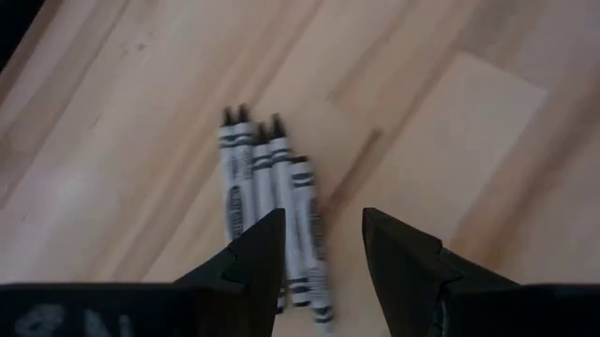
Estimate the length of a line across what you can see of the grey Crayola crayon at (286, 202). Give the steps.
Actual size ~ 9.4 cm
Opposite edges: (274, 115), (300, 305)
Size in pixels = sqrt((300 - 274)**2 + (305 - 115)**2) = 192 px
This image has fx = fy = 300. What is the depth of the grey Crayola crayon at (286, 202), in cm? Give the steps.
Distance = focal length * actual size / size in pixels = 300 * 9.4 / 192 = 14.7 cm
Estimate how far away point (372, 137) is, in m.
0.145
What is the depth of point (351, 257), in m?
0.141
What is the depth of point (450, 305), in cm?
5.7
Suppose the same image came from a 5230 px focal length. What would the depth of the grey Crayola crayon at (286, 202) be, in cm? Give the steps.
Distance = focal length * actual size / size in pixels = 5230 * 9.4 / 192 = 256.1 cm
